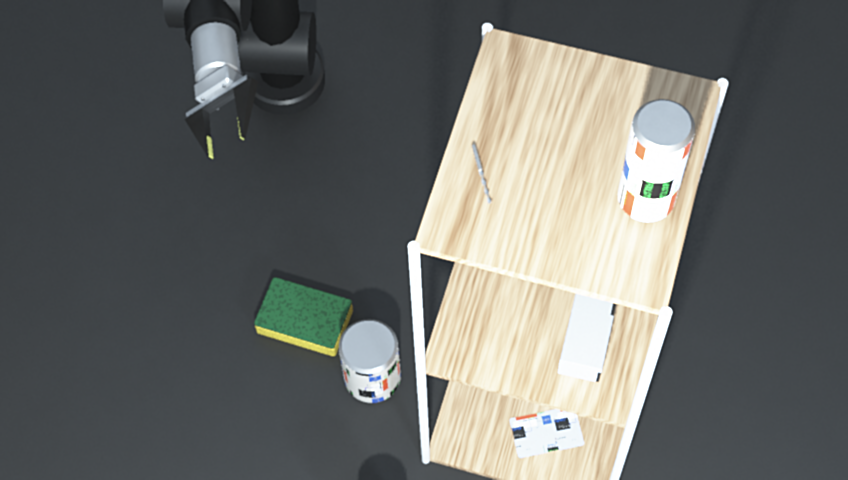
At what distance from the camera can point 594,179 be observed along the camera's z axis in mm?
1381

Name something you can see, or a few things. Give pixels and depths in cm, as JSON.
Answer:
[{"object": "sponge", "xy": [303, 316], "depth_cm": 196.0}]

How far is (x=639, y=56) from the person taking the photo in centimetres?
217.0

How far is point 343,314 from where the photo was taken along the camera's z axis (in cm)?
196.0

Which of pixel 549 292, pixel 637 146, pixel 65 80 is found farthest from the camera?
pixel 65 80

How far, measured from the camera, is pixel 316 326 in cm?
195.3

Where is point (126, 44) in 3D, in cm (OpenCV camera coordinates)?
(-44.0, -28.9, 219.7)

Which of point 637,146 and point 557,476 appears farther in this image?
point 557,476

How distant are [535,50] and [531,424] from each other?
0.626 metres

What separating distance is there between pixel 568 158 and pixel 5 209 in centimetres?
99.4

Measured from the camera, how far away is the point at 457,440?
6.239 ft

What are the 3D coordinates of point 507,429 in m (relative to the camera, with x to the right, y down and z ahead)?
(0.107, 0.243, 1.907)

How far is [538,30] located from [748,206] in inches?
16.08

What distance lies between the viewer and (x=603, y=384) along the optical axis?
5.286 ft

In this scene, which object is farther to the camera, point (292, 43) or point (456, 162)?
point (292, 43)

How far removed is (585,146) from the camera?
55.02 inches

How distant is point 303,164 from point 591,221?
0.811 m

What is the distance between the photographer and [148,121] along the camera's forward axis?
84.12 inches
